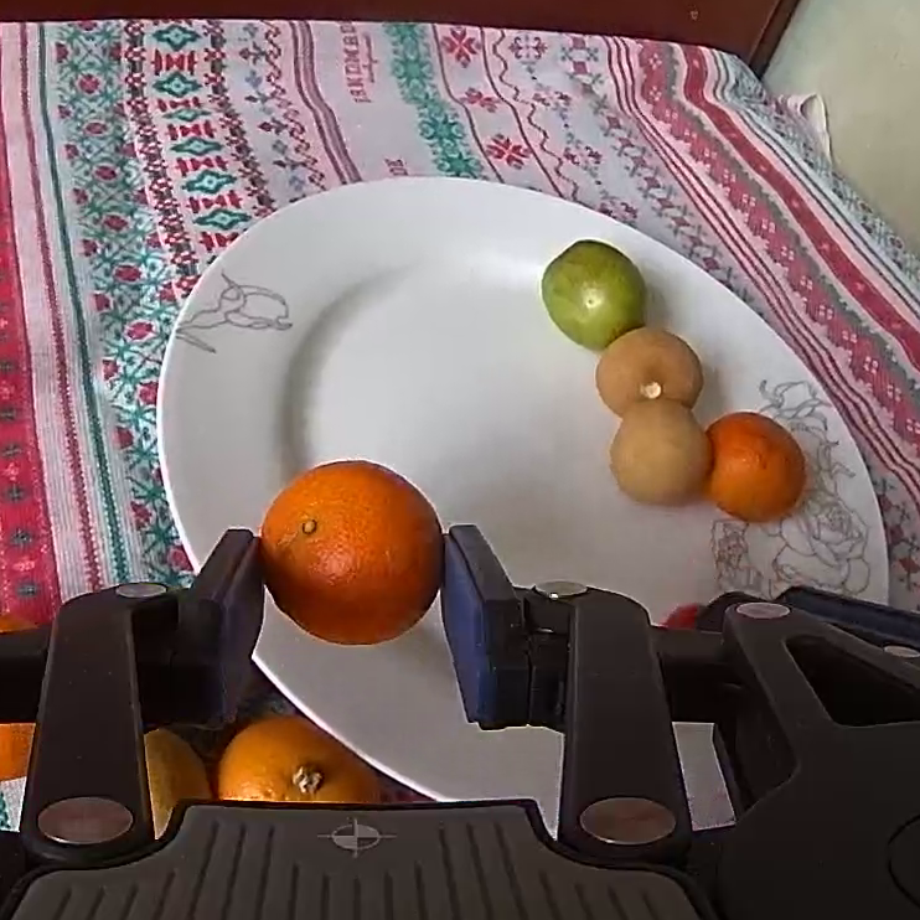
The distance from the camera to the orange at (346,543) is 141 millimetres.
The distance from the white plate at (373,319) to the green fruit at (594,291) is 63 millimetres.
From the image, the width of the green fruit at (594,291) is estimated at 29 millimetres.
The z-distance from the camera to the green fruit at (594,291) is 257 millimetres.
